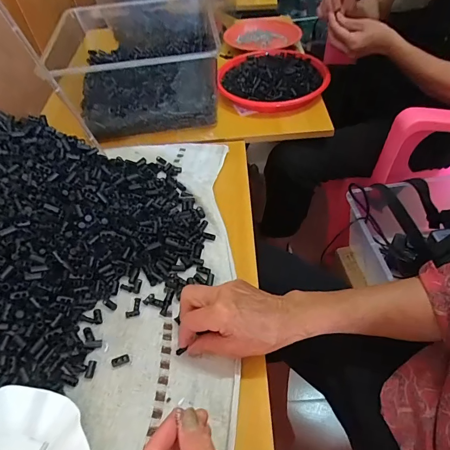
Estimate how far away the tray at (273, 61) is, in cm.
75.5
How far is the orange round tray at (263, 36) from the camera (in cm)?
91.7
